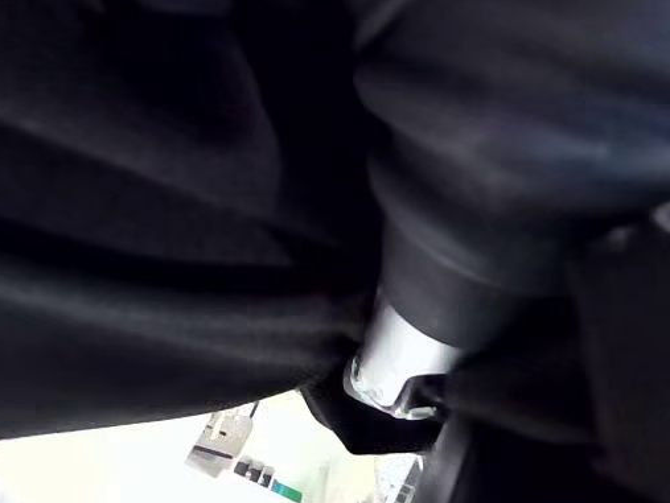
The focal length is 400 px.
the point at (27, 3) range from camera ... 98 millimetres.
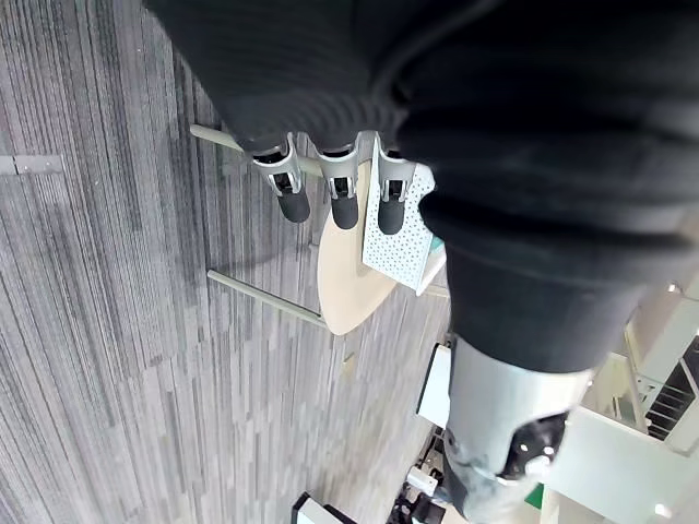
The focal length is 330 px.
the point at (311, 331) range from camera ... 1490 millimetres.
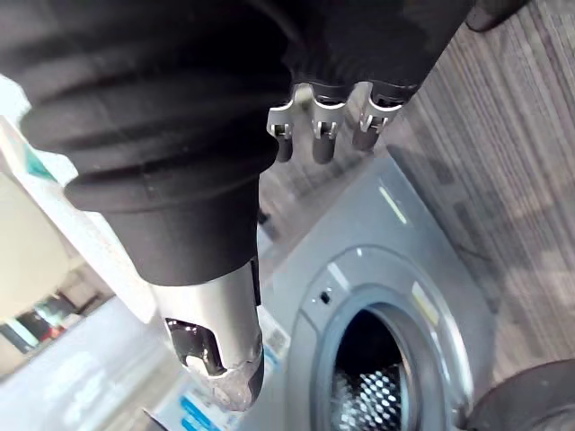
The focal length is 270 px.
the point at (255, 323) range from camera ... 77 millimetres.
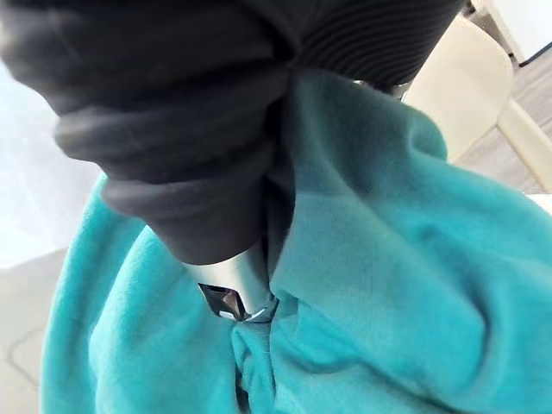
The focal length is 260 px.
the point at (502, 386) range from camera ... 65 millimetres.
